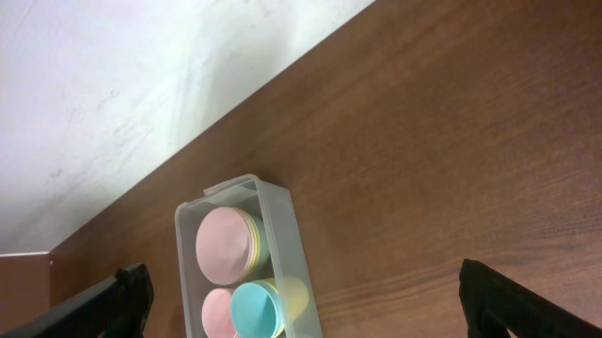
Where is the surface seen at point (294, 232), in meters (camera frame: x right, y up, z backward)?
(-0.005, -0.100, -0.475)

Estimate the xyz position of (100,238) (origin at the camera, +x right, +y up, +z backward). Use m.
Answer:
(-0.541, -0.192, -0.826)

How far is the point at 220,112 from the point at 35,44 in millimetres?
296

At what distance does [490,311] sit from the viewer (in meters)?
0.079

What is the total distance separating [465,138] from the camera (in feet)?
1.261

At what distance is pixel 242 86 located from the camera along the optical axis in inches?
22.39

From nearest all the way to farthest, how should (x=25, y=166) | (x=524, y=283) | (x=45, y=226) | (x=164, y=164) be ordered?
(x=524, y=283), (x=25, y=166), (x=164, y=164), (x=45, y=226)

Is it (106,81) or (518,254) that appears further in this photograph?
(106,81)

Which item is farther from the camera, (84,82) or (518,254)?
(84,82)

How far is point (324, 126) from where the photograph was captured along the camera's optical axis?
1.635 feet

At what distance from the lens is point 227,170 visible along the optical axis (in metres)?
0.602

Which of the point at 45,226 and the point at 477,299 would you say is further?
the point at 45,226

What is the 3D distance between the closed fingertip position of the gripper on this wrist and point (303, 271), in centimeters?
38.3

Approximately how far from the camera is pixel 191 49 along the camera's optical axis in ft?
1.500

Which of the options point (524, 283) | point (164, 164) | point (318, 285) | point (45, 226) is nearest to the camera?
point (524, 283)

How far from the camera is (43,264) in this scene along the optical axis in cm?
98.3

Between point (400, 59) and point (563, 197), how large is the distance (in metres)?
0.264

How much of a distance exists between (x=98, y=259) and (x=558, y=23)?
1042 millimetres

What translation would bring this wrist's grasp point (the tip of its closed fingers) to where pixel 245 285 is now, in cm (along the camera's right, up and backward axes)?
(-6.8, -11.9, -30.1)

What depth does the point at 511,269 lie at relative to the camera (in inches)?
13.34

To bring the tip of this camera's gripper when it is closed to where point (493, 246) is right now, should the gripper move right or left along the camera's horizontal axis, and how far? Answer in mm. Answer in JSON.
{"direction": "right", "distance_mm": 226}

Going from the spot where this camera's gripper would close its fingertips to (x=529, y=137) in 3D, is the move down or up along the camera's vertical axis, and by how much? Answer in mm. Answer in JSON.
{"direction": "up", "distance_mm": 70}

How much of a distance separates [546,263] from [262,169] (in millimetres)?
414

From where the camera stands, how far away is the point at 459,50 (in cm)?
40.4

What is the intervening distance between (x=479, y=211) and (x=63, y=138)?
67.1 cm

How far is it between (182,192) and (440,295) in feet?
1.739

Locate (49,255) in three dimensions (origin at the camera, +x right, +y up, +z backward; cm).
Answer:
(-80.9, -28.7, -98.2)
